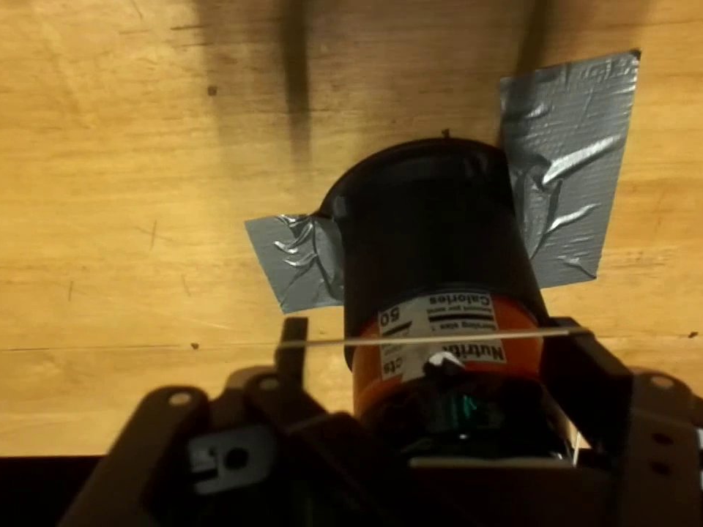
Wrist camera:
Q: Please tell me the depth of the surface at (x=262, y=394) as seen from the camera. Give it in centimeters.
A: 11.4
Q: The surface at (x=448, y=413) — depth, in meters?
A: 0.165
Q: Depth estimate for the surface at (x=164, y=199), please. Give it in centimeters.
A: 24.7
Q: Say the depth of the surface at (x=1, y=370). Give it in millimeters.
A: 356
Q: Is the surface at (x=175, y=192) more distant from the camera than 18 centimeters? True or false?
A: true
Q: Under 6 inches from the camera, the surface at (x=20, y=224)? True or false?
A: false
